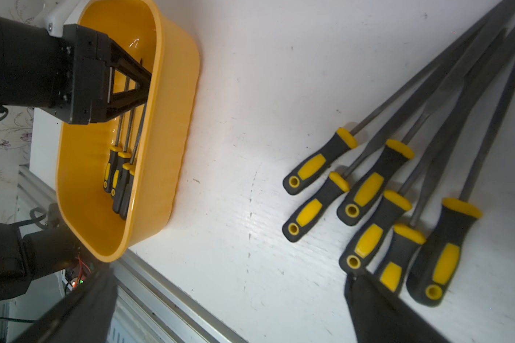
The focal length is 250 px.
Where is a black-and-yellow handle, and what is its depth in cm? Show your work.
Position in the image: (433, 267)
Endpoints: (418, 301), (465, 202)
Size in the image = √((465 - 418)² + (301 - 202)²) = 110 px
True size ≈ 6.0 cm
Distance = focal length · true size / size in the image = 250 · 6.0 / 110 = 13.6 cm
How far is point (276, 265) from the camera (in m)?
0.21
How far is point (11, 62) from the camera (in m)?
0.17
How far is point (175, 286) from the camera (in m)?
0.28
